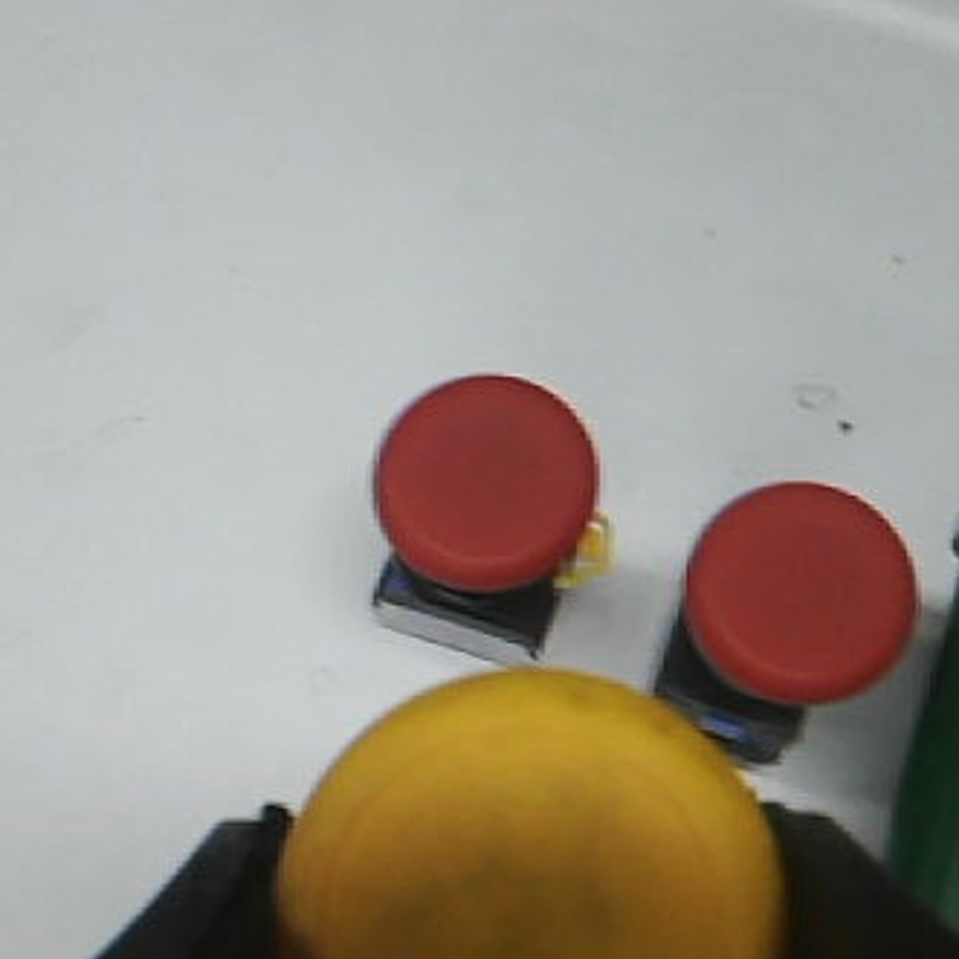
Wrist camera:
**Does the red button near (485, 482) measure less than 2 centimeters from side to side? Write 1 for yes and 0 for no.**
0

**How far is the red button near (485, 482) from me, looking through this camera, in centimeters? Digits only.**
23.6

